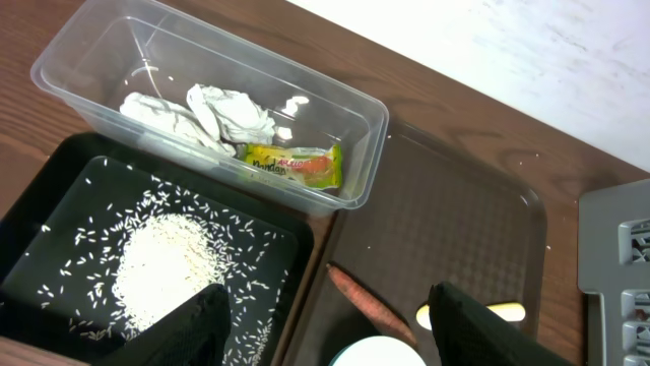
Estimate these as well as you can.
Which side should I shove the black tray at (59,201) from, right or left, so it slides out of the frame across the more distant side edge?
left
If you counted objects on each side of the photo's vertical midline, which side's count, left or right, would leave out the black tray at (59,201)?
right
